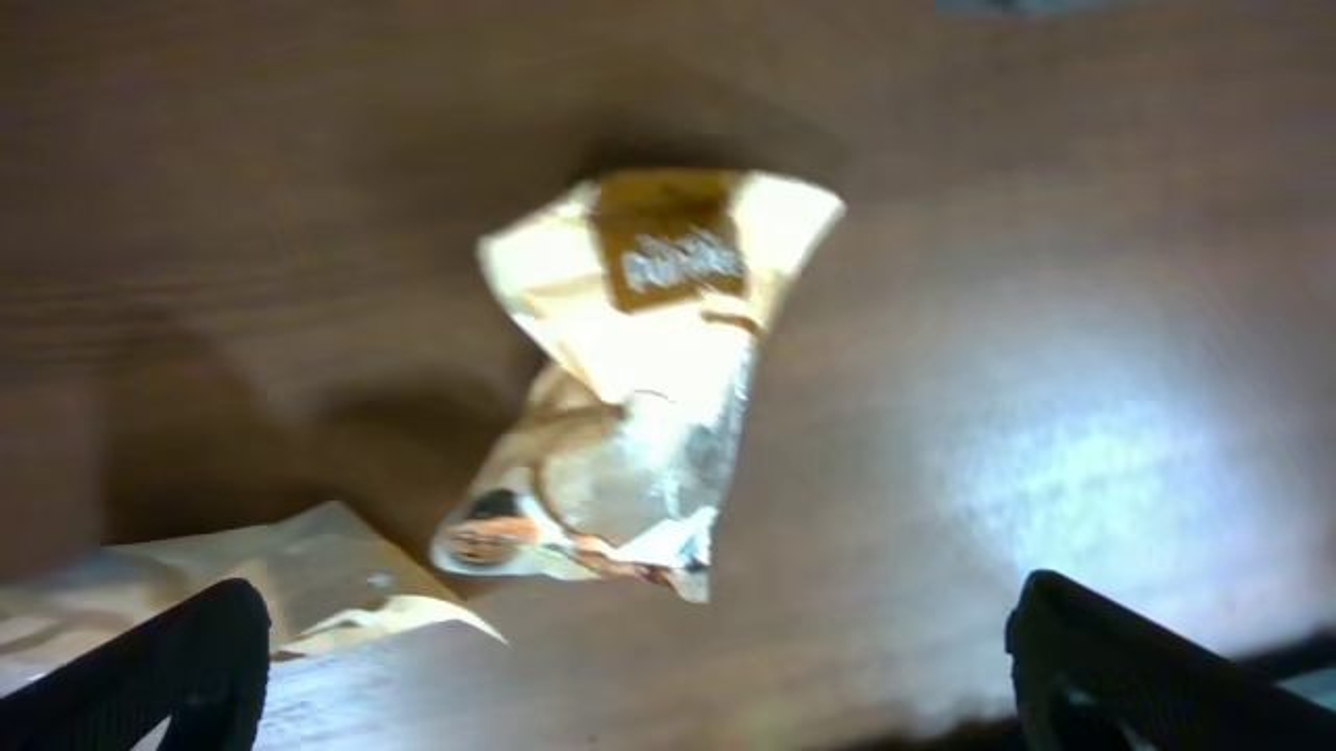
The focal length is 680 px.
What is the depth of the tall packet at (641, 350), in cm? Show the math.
True size ≈ 17.4 cm
Edge pixels: (606, 576), (670, 170)
Apparent size = √((670 - 606)² + (576 - 170)²) = 411 px
Distance = focal length · true size / apparent size = 680 · 17.4 / 411 = 28.8 cm
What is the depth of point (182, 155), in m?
0.281
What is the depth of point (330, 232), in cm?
29.5
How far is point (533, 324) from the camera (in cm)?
26.7
